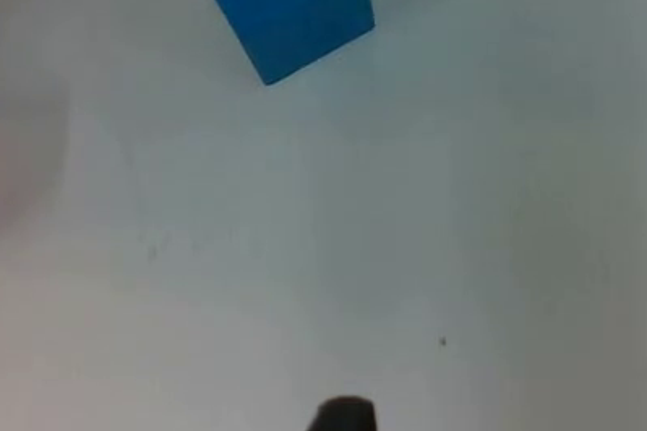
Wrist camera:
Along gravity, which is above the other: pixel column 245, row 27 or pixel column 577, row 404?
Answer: Pixel column 245, row 27 is higher.
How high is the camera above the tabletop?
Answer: The camera is at 0.358 m.
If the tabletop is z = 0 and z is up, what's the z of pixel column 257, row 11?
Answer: Its height is 0.048 m.
